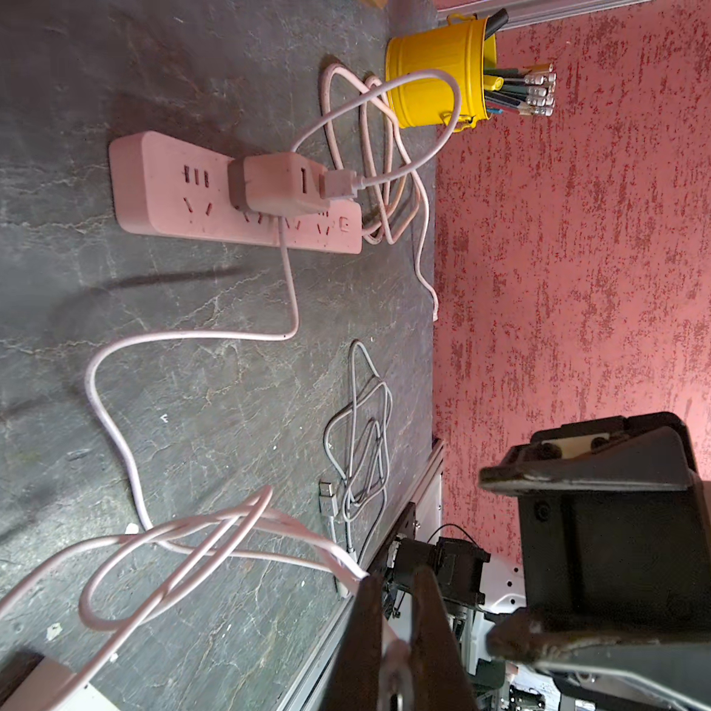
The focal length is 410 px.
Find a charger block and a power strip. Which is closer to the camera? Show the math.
Charger block: at (278, 182), depth ≈ 22.4 cm
Power strip: at (168, 182), depth ≈ 20.2 cm
Depths: 20.2 < 22.4
Closer to the camera: power strip
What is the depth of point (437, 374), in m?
0.87
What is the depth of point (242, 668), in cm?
32.5
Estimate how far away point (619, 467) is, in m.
0.14
